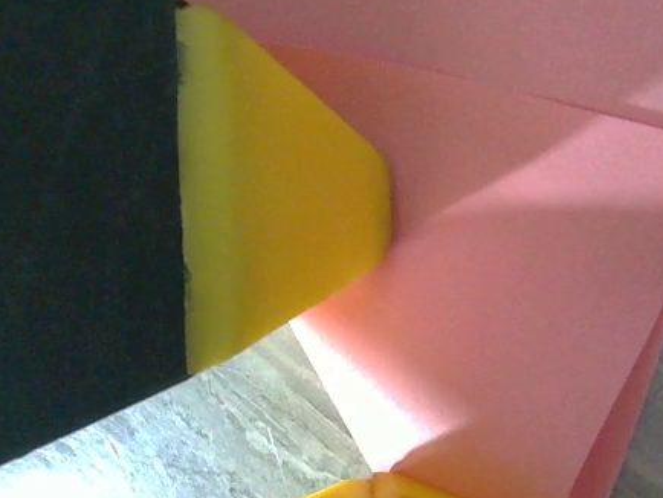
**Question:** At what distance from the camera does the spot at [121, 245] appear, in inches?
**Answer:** Roughly 2.2 in

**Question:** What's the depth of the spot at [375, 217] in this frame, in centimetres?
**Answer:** Roughly 8.2 cm

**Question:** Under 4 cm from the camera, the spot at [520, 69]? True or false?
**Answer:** False

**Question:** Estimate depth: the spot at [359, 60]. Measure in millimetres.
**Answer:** Roughly 88 mm

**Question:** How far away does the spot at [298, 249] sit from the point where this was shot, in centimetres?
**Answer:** Roughly 6.7 cm

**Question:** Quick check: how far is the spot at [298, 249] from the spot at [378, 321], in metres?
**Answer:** Roughly 0.028 m

